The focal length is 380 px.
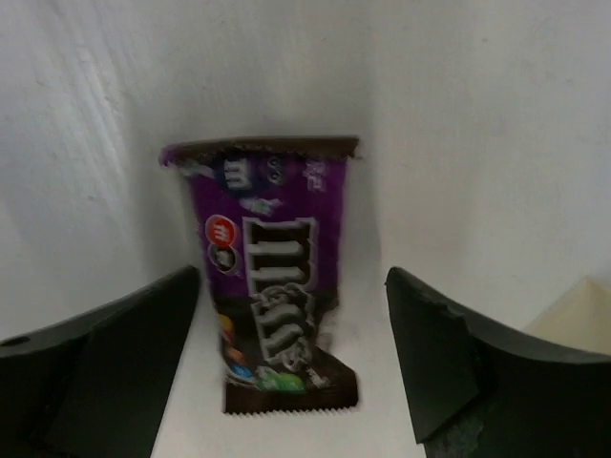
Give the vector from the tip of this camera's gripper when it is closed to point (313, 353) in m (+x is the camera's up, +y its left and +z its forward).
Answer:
(-0.032, -0.010, 0.005)

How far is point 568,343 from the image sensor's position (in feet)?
0.608

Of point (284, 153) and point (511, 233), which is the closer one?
point (284, 153)

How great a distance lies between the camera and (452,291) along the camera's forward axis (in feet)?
0.592

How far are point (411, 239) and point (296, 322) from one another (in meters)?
0.062

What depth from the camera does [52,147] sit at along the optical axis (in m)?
0.121

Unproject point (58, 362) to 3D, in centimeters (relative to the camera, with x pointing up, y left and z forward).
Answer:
(-2.3, 4.4, 6.5)

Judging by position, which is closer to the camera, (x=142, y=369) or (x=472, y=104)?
(x=142, y=369)

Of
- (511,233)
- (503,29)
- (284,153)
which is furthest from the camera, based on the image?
(511,233)

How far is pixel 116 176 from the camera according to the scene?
128 mm

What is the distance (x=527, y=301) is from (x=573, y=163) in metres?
0.074

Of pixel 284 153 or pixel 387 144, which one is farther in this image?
pixel 387 144

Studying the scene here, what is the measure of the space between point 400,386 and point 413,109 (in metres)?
0.146

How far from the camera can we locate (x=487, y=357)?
6.7 cm

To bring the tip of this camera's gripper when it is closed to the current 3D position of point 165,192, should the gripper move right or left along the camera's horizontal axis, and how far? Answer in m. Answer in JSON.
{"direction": "left", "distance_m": 0.044}

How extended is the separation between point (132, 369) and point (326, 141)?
0.081 metres

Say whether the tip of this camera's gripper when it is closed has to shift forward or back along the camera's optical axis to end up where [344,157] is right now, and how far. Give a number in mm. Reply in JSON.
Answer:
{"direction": "back", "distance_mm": 38}

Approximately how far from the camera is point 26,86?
0.112 m

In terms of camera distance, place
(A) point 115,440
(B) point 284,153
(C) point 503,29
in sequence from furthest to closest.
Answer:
(C) point 503,29 > (B) point 284,153 > (A) point 115,440

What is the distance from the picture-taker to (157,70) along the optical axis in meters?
0.117

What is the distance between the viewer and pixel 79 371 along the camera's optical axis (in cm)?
7.1

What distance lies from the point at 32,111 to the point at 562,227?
0.719 ft

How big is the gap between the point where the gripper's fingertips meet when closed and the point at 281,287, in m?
0.017

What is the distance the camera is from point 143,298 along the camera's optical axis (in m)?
0.105

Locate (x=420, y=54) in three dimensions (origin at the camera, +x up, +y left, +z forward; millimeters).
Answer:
(63, -40, 130)

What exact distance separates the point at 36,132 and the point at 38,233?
0.119ft

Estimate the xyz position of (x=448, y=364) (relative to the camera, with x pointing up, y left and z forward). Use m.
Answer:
(-0.029, -0.032, 0.082)
